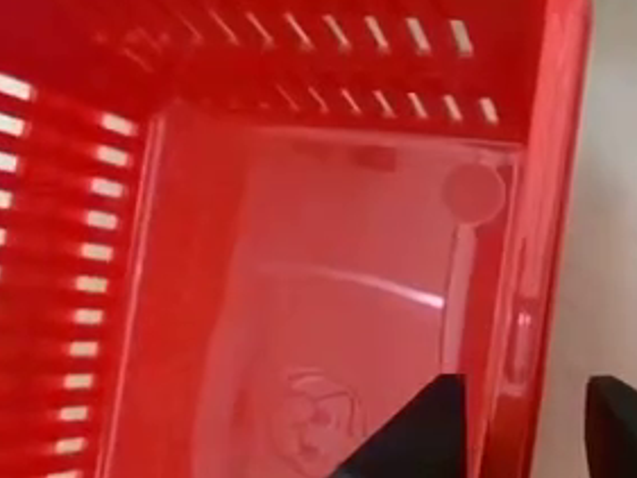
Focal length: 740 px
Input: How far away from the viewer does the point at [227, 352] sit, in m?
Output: 0.170 meters
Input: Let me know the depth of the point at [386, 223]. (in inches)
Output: 6.2 inches
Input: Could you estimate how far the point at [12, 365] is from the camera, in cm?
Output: 15.9 centimeters
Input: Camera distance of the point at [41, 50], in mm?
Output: 154 millimeters
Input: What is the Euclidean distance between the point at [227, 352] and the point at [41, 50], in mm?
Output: 71 millimeters
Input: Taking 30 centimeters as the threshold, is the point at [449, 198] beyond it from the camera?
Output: no
